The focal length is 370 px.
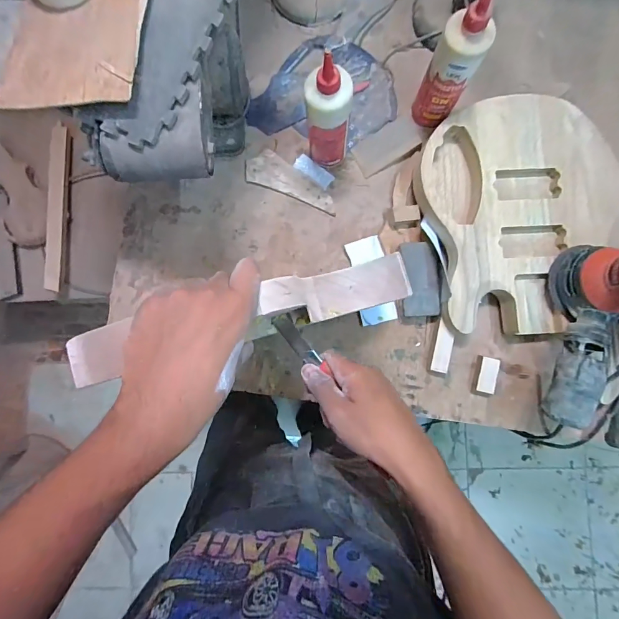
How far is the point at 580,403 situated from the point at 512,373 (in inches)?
4.76

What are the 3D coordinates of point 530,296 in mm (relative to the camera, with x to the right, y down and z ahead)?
(354, -21, 607)

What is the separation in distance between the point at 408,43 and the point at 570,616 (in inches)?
68.93

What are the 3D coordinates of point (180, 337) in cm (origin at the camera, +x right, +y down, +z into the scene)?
(-8.8, 1.9, 25.1)

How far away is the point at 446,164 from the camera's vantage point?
2.061ft

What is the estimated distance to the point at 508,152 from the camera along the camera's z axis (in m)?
0.602

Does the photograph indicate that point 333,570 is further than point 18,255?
No

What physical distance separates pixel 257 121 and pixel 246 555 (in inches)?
25.56

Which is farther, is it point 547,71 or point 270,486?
point 547,71

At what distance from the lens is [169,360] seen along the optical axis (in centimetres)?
24.5

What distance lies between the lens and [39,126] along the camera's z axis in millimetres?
1006

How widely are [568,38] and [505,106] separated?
7.35 inches

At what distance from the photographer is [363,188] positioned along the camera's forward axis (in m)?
0.656

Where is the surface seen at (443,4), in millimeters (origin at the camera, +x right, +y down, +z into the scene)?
(232, -532, 641)

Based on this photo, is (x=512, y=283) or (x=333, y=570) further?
(x=512, y=283)

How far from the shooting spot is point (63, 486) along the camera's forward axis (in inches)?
9.40

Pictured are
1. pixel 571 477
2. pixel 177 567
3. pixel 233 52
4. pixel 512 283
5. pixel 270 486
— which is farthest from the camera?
pixel 571 477

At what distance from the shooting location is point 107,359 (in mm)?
249

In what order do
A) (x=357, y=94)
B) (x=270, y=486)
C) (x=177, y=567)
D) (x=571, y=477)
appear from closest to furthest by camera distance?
(x=177, y=567) → (x=270, y=486) → (x=357, y=94) → (x=571, y=477)

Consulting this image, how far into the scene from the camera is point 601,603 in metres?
1.273

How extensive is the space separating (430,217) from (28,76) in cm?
54.9

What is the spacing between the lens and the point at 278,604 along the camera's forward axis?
292 millimetres

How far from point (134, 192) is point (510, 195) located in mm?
640
